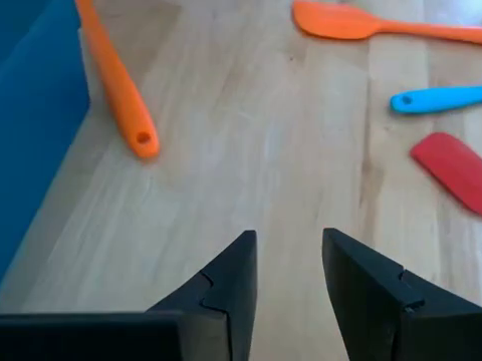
Measuring in pixels up from the bottom edge of the photo, is the red spatula at pixel column 456, row 165 at a lesser height than the orange spatula at pixel column 328, row 20?
[A] yes [B] no
A
If I stand where the camera is, which way do I move my hand to go from the red spatula at pixel column 456, row 165 to the orange spatula at pixel column 328, row 20, left or right?
[A] left [B] right
A
With y pointing up, when moving the mouse from the red spatula at pixel column 456, row 165 to the orange spatula at pixel column 328, row 20, is the vertical offset negative or positive?
[A] positive [B] negative
A
If someone meant to list the red spatula at pixel column 456, row 165 and the orange spatula at pixel column 328, row 20 from left to right but mistakenly went right to left, which would they name first, the orange spatula at pixel column 328, row 20 or the red spatula at pixel column 456, row 165?
[A] the red spatula [B] the orange spatula
A
